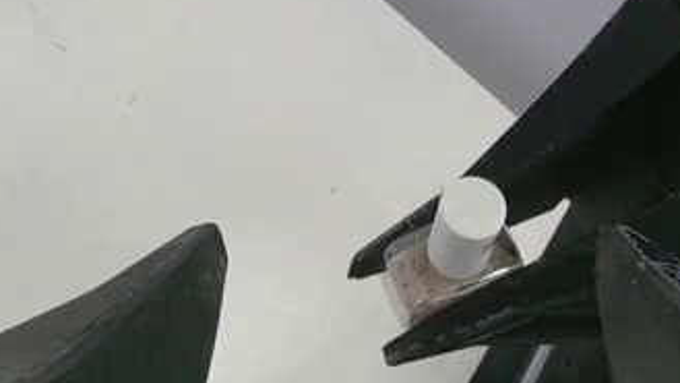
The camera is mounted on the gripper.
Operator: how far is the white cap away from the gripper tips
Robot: 43 mm
